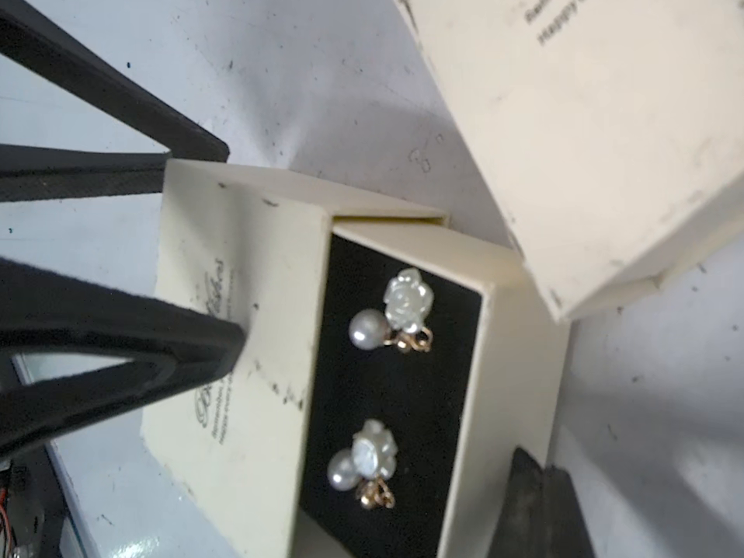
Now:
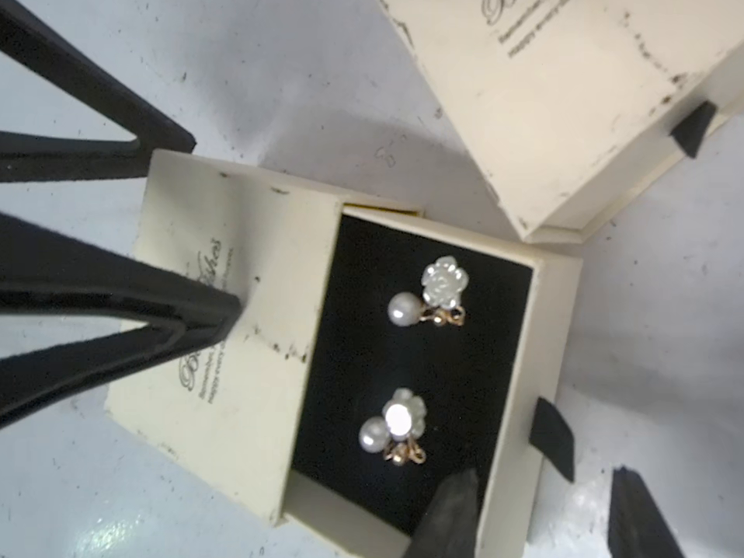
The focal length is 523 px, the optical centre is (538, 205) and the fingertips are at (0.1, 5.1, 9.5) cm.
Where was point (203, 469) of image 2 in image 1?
[217, 517]
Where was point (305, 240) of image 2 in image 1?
[297, 261]
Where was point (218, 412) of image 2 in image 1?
[228, 455]
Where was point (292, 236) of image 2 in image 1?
[284, 256]
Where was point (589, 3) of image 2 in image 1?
out of view
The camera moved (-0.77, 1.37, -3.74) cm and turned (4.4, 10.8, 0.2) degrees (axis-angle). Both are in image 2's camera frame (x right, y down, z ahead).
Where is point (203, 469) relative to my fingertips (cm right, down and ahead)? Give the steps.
In image 1: (217, 517)
Lens distortion: small
With the camera's turn undone = (217, 517) rotated by (-4.4, -10.8, -0.2) degrees = (38, 632)
Shift in x = 38 − 203 = -165 px
Pixels from centre = 38 − 538 = -500 px
Depth = (focal length × move right − pixels from centre × move ahead) ÷ shift = (523 × (-0.77) − (-500) × (-3.74)) ÷ (-165) = (-402.71 − 1870) ÷ (-165) = -2272.71 ÷ (-165) = 13.8 cm
Right of the camera ≈ -8.8 cm
Down from the camera ≈ 6.5 cm
From the fingertips = (right, down, depth) − fingertips = (-8.8, 6.5, 13.8) − (0.1, 5.1, 9.5) = (-8.9, 1.4, 4.3) cm
Would closing now pinch that exact spot? no
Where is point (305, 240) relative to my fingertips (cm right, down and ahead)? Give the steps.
In image 1: (297, 261)
Lens distortion: small
With the camera's turn undone = (297, 261) rotated by (-4.4, -10.8, -0.2) degrees = (161, 312)
Shift in x = 161 − 305 = -144 px
Pixels from centre = 161 − 538 = -377 px
Depth = (focal length × move right − pixels from centre × move ahead) ÷ shift = (523 × (-0.77) − (-377) × (-3.74)) ÷ (-144) = (-402.71 − 1409.98) ÷ (-144) = -1812.69 ÷ (-144) = 12.6 cm
Right of the camera = (x − centre x) × depth ÷ focal length = (305 − 538) × 12.6 ÷ 523 = -5.6 cm
Down from the camera = (y − centre y) × depth ÷ focal length = (240 − 205) × 12.6 ÷ 523 = 0.8 cm
From the fingertips = (right, down, depth) − fingertips = (-5.6, 0.8, 12.6) − (0.1, 5.1, 9.5) = (-5.7, -4.3, 3.1) cm
Would closing now pinch that exact spot? no
